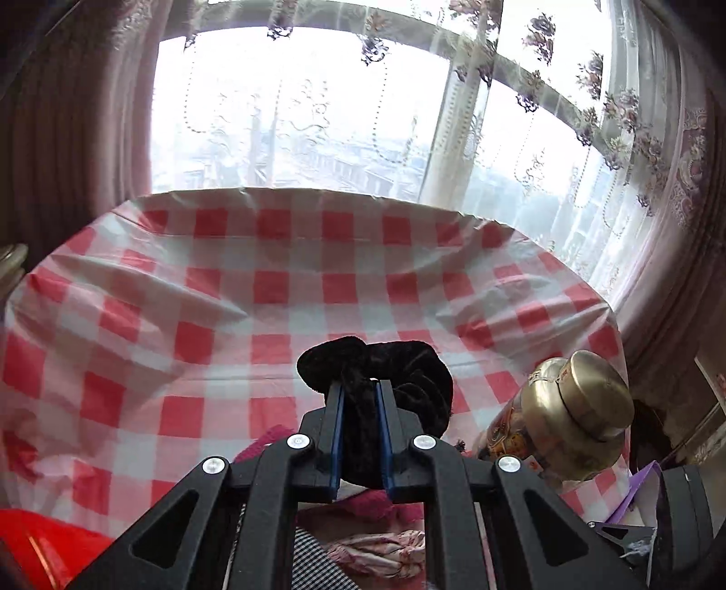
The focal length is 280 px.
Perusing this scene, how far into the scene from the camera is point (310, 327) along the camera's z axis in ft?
1.362

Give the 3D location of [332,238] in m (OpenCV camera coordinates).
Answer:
(-0.044, -0.128, 0.467)

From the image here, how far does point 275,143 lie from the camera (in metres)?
0.439

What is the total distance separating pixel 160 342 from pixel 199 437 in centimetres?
13.4

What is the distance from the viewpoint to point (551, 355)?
390 millimetres

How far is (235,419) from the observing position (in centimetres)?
27.8

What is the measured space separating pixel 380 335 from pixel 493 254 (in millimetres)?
314

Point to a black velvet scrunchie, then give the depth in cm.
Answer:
(386, 363), 13.7 cm

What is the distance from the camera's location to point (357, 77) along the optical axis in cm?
37.6

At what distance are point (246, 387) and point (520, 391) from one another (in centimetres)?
31.0

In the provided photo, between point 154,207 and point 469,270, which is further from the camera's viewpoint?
point 469,270

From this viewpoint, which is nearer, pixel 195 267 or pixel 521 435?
pixel 521 435

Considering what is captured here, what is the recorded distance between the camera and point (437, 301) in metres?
0.494

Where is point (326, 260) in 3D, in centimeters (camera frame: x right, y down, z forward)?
(-5.4, -8.9, 46.5)

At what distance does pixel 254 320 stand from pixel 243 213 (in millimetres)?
183

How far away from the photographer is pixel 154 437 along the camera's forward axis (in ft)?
0.748

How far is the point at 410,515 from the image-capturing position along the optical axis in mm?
208

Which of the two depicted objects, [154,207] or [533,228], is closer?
[154,207]
